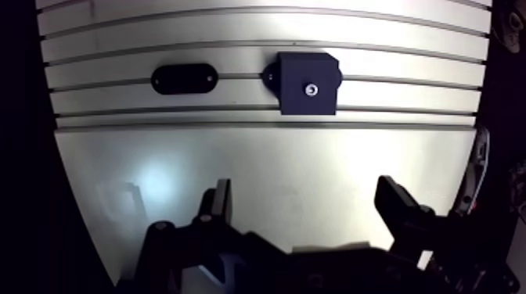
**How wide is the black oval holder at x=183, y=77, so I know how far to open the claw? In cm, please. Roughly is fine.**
roughly 5cm

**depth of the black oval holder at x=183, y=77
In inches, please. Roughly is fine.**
roughly 17in

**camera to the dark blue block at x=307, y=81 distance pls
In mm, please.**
roughly 371mm

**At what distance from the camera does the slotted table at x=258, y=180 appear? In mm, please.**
roughly 513mm

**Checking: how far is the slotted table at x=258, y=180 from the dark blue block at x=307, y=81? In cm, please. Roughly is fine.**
roughly 21cm

